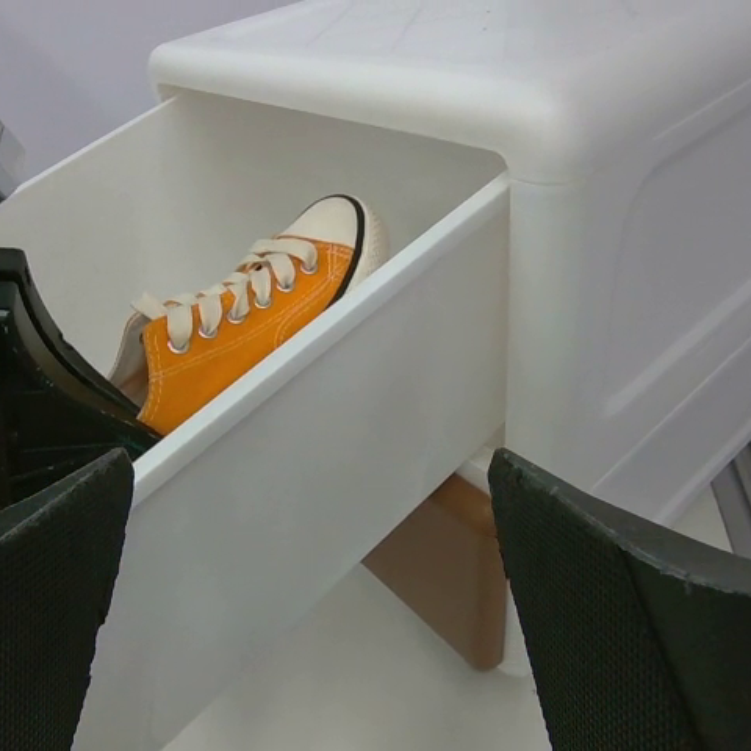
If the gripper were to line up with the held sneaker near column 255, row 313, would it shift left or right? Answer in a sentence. Aligning the TCP with the held sneaker near column 255, row 313 requires a shift to the left.
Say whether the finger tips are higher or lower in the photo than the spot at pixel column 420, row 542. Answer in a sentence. The finger tips are higher in the photo.
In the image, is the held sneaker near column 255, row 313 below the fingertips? No.
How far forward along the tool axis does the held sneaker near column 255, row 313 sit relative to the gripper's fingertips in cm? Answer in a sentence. Ignoring sideways offset, the held sneaker near column 255, row 313 is ahead of the fingertips along the tool axis by 14.0 centimeters.
